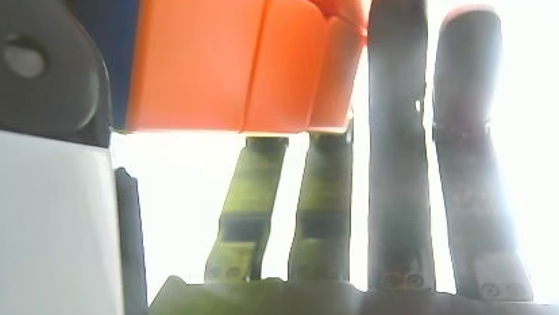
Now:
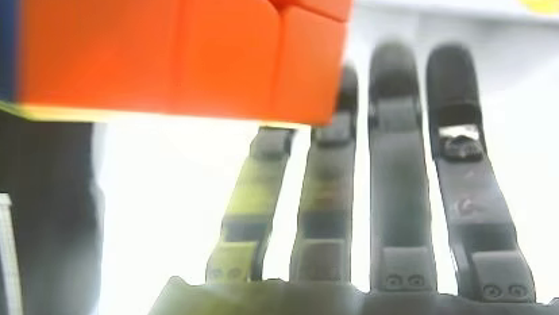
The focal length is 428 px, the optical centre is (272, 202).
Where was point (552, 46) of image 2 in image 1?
out of view
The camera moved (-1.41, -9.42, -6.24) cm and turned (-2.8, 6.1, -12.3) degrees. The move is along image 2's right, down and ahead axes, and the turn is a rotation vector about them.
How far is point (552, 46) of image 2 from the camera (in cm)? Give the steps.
Match in image 1: out of view, so can't triangulate
Estimated depth ≈ 36.1 cm
